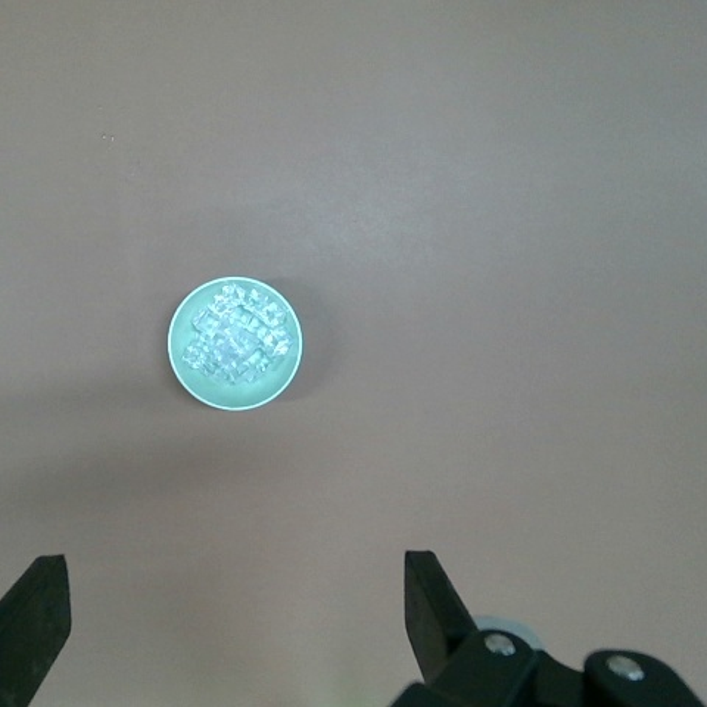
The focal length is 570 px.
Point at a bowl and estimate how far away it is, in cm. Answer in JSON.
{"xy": [186, 371], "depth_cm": 58.6}
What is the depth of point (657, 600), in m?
0.663
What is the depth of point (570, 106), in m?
0.592
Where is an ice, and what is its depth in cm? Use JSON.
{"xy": [230, 342], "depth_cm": 59.3}
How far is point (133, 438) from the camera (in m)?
0.631
